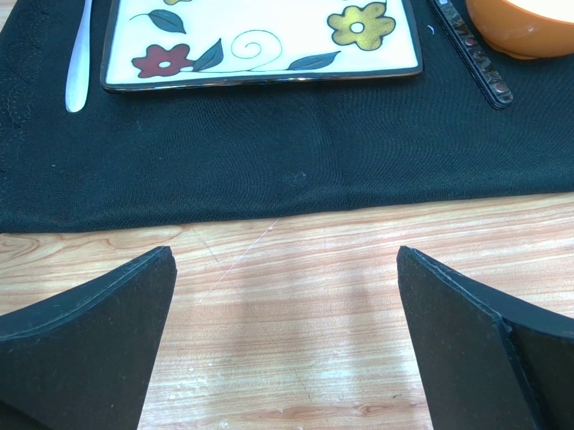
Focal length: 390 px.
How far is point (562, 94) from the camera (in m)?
0.254
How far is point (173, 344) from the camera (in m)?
0.200
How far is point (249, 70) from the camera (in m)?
0.253
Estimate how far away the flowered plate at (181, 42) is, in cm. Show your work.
Physical size ≈ 21.2 cm
Opposite edges: (105, 45), (419, 45)
Apparent size = 419 - 105 = 314 px
Depth = focal length · physical size / apparent size = 390 · 21.2 / 314 = 26.3 cm
